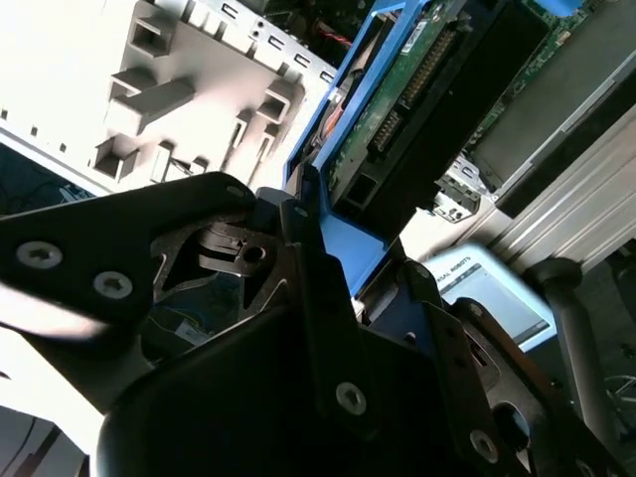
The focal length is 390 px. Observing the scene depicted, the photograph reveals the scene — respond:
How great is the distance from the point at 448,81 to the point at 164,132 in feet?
1.482

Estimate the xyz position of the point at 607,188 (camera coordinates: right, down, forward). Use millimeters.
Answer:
(365, -61, 489)

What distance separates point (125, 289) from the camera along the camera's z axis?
0.226 ft

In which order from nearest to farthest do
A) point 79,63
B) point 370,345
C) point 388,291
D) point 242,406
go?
1. point 242,406
2. point 370,345
3. point 388,291
4. point 79,63

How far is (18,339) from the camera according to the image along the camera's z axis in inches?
2.48

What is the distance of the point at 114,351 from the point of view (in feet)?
0.222

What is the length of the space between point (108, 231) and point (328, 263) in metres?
0.049

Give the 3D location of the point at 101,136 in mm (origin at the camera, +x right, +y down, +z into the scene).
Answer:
(-282, -131, 512)

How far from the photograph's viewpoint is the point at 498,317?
22.33 inches

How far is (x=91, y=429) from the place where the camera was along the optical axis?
0.206 ft

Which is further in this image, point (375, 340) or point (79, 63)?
point (79, 63)

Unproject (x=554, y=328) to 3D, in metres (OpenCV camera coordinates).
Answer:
(0.340, 0.132, 0.560)

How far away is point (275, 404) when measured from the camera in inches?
2.62

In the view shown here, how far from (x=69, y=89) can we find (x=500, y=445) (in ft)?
1.898

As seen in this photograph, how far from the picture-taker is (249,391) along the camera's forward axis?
6.6cm

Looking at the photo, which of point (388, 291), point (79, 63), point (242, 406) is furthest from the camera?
point (79, 63)

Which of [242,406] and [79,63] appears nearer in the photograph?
[242,406]

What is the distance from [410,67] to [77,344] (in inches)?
4.63

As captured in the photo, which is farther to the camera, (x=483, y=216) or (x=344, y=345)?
(x=483, y=216)

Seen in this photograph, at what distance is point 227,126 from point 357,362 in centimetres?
45.3

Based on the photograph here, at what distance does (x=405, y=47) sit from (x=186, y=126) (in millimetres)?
403

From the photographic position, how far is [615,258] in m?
0.717

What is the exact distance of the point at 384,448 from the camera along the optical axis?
67 millimetres
